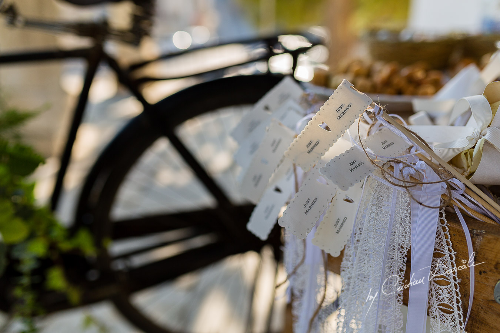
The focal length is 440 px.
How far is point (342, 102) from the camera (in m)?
0.495
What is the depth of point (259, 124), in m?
0.643
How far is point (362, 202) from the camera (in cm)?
53.6
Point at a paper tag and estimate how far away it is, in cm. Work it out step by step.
Location: (335, 121)
Endpoints: (295, 162), (358, 91)
Size in the image = √((358 - 295)² + (162 - 91)²) = 95 px
Actual size ≈ 11.0 cm
Depth = focal length × actual size / size in the image = 440 × 11.0 / 95 = 50.9 cm
